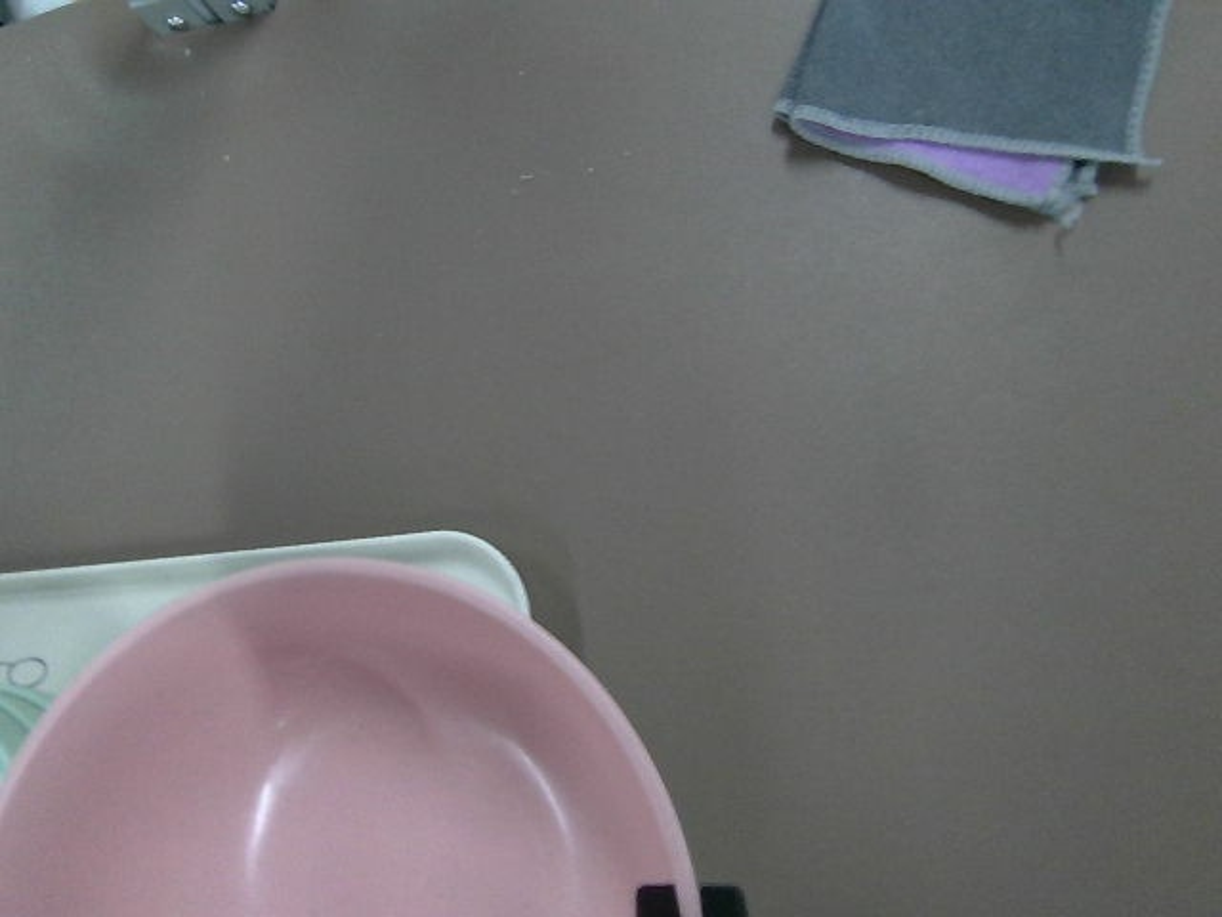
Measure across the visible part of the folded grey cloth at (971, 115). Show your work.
True size ~ 13.7 cm
Edges: (774, 115), (1144, 115)
Size in pixels = 1144 - 774 = 370 px
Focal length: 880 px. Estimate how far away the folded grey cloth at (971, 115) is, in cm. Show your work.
Distance = focal length * true size / size in pixels = 880 * 13.7 / 370 = 32.6 cm
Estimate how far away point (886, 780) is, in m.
0.31
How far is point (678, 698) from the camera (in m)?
0.33
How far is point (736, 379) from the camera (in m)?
0.34
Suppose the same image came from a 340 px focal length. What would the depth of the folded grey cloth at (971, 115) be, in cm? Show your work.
Distance = focal length * true size / size in pixels = 340 * 13.7 / 370 = 12.6 cm
